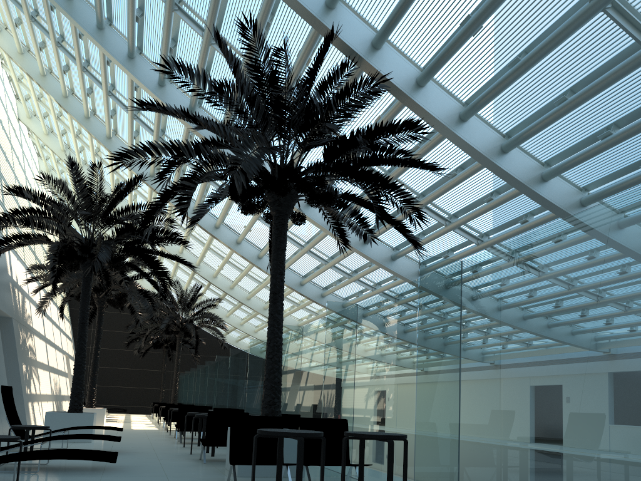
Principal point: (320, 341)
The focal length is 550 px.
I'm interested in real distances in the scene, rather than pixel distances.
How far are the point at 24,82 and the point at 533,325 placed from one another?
934 inches

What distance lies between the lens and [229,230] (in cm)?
2041

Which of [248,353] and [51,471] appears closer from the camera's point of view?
[51,471]

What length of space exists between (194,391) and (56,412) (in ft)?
48.8

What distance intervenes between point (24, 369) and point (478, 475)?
15.6 metres

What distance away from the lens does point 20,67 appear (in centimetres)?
1868

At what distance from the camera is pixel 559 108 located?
8.39 metres

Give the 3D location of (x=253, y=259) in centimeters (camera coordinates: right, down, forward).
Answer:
(-254, -311, 2061)

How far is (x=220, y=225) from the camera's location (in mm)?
19909

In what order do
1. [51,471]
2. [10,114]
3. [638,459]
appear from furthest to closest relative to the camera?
[10,114]
[51,471]
[638,459]

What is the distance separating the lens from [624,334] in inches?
150

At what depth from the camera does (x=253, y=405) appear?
13541mm

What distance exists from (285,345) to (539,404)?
6943mm

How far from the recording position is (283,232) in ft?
28.8

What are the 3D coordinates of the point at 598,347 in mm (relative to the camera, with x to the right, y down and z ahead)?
(2049, 38, 4029)

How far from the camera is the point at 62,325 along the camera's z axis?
2968 centimetres

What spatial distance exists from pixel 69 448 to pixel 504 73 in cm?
1036

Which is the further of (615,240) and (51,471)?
(51,471)

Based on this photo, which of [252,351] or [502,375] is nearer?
[502,375]

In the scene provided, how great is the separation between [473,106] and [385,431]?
5.70 meters

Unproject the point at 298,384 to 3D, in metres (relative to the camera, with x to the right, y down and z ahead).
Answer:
(-0.44, 0.86, 11.02)

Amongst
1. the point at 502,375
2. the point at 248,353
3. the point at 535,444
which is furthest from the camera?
the point at 248,353

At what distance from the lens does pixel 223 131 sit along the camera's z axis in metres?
8.32
